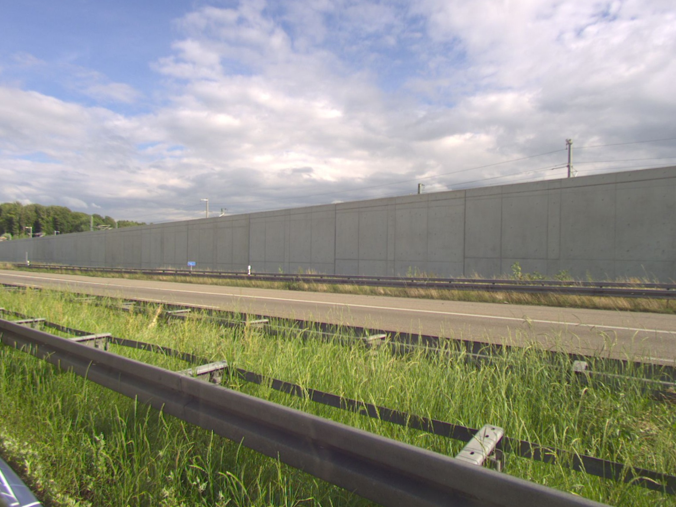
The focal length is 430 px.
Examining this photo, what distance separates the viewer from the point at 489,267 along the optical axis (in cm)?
2445

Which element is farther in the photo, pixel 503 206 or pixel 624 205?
pixel 503 206

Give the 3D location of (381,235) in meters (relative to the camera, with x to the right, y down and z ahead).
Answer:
(2.95, -1.21, 29.13)

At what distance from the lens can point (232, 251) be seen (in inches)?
1562

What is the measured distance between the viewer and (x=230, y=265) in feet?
131

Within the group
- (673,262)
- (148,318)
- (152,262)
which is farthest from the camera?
(152,262)

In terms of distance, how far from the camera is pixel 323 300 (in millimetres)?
18380

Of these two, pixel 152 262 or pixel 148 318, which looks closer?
pixel 148 318

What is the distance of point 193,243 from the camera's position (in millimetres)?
43818

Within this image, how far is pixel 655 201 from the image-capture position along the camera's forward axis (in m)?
19.6

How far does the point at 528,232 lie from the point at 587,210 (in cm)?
295

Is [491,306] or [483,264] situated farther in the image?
[483,264]

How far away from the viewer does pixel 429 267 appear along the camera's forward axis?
26795 millimetres

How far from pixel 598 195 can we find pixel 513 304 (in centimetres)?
840

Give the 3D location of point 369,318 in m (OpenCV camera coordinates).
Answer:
(0.91, 1.80, 12.34)

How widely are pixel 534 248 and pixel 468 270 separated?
3799mm

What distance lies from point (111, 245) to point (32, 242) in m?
32.9

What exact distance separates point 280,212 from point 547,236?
20.5 metres

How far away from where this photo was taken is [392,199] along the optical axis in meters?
28.6

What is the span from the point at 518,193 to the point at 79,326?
2233 cm

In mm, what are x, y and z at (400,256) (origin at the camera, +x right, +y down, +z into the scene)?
(4063, 193, 28177)

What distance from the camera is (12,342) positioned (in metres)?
4.99

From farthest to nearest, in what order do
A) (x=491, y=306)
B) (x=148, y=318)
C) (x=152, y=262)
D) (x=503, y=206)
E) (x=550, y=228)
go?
(x=152, y=262) → (x=503, y=206) → (x=550, y=228) → (x=491, y=306) → (x=148, y=318)
